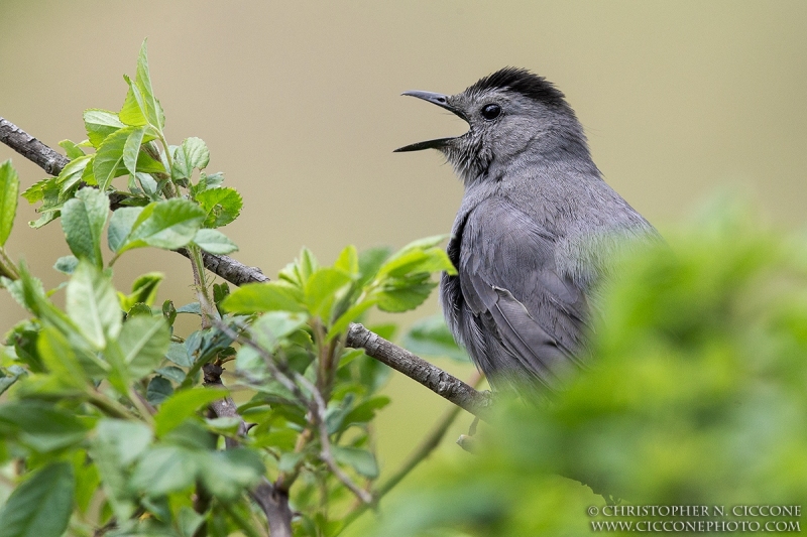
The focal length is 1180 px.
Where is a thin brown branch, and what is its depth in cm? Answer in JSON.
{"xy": [418, 370], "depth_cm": 29.8}
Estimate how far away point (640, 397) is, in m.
0.181
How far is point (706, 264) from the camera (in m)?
0.184
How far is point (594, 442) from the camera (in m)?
0.182
